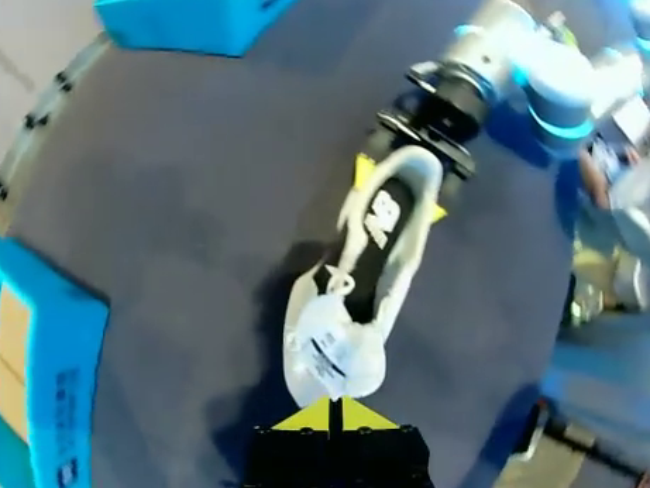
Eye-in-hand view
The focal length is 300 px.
Tell me the distance between the camera and point (432, 360). Report lengths in mm.
Approximately 340 mm.
How far does point (568, 329) lie from the point of view of this shot, in mm?
Approximately 612 mm.
How far does point (301, 182) sit from point (236, 484), in mm?
roughly 408 mm
is point (301, 182) further away than 910 mm from cam
no
Camera distance of point (236, 484), in mm?
288 mm, roughly.
Checking: how far is point (301, 172) from my camera right now, in mm?
I'd estimate 368 mm.
Please tell me the depth of point (145, 261) as seen from the camera. Report lengths in mm.
I'd say 330 mm.
From the camera, how far is point (322, 226), in mm?
Close to 358 mm.
